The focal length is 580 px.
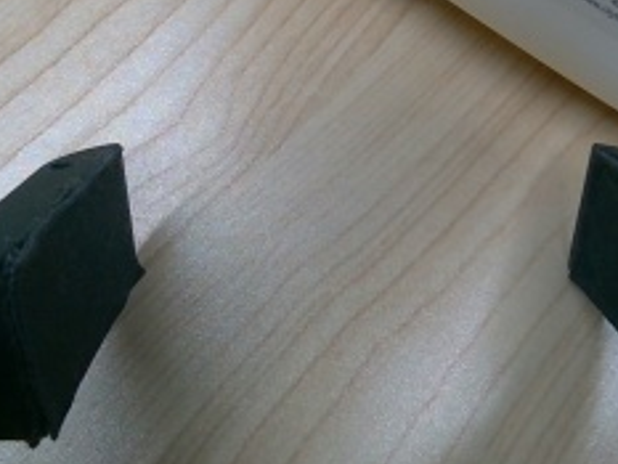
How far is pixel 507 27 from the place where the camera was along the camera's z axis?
0.111 meters

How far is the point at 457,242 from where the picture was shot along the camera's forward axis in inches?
4.31

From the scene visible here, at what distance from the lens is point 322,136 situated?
11.7 cm

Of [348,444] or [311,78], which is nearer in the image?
[348,444]

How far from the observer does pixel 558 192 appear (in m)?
0.113

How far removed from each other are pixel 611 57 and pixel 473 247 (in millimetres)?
41

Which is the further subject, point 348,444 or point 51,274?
point 348,444

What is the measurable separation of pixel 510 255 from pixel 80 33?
10.3 centimetres

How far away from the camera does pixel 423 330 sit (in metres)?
0.104

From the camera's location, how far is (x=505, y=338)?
10.4 cm

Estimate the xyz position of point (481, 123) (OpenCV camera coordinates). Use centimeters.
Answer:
(3.6, -2.3, 11.8)

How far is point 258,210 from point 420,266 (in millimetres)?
33

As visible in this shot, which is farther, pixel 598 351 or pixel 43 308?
pixel 598 351

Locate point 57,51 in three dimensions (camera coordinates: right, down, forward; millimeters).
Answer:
(-55, -39, 124)

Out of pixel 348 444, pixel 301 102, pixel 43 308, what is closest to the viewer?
pixel 43 308

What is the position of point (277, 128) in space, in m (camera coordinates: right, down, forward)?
(-0.006, -0.021, 0.118)

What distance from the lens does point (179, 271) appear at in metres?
0.108

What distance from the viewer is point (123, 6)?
0.422 feet

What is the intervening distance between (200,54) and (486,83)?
0.205ft

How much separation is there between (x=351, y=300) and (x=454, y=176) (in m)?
0.033

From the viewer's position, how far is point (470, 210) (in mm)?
112

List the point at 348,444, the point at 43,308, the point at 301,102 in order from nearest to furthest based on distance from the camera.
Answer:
the point at 43,308, the point at 348,444, the point at 301,102

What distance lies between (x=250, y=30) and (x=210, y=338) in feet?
0.223
